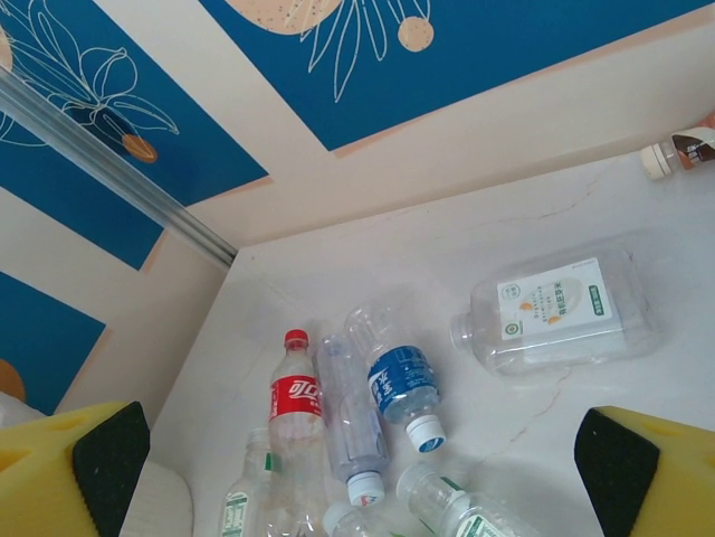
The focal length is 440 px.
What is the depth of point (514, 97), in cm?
45.5
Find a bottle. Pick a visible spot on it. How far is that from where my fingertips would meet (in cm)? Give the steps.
Where the fingertips would meet: pixel (361, 425), depth ≈ 9.4 cm
Bottle: pixel (355, 441), depth ≈ 41.2 cm
Ahead = object depth − fingertip depth = 41.2 − 9.4 = 31.8 cm
Right of the fingertips ≈ -0.1 cm
Down from the fingertips ≈ 12.9 cm
Distance = √(ahead² + right² + down²) = √(31.8² + (-0.1)² + 12.9²) = 34.3 cm
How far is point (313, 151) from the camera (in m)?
0.605
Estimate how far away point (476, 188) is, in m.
0.578
